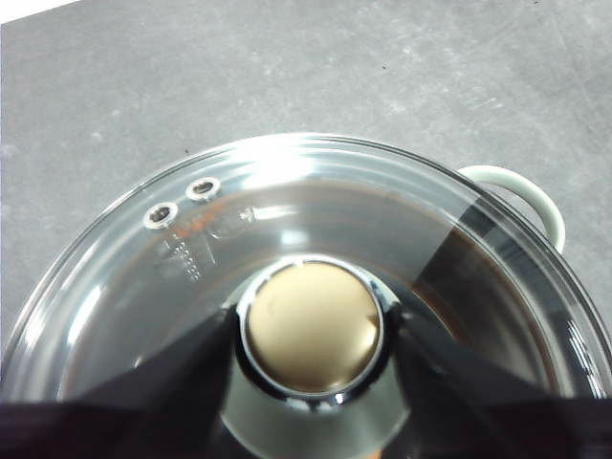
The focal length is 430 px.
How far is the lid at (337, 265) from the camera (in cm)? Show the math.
Physical span ≈ 22.3 cm
Endpoints: (51, 267), (566, 265)
Apparent span = sqrt((566 - 51)^2 + (267 - 265)^2) = 515 px
Depth = focal length * physical span / apparent span = 430 * 22.3 / 515 = 18.6 cm
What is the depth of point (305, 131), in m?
0.418
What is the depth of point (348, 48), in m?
0.484
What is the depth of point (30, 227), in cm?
36.5
